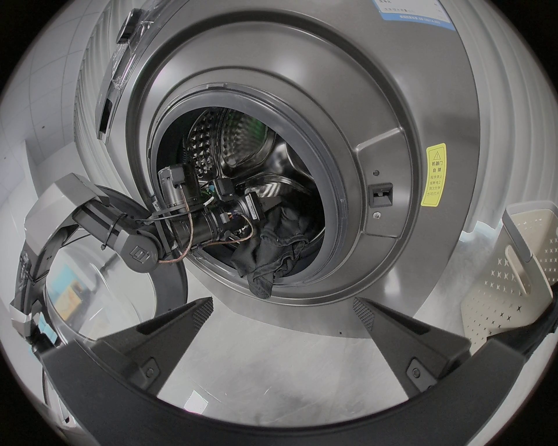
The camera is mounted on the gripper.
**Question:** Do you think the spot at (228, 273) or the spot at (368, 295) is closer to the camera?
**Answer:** spot at (368, 295)

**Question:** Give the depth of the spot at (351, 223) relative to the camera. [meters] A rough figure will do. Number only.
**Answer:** 0.15

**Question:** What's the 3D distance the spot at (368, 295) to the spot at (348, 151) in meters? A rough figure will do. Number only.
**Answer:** 0.21

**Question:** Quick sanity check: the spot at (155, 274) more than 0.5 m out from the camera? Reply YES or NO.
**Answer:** NO

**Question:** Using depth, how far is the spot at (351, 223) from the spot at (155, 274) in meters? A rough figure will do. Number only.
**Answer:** 0.39

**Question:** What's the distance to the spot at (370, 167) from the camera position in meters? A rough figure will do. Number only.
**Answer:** 0.11

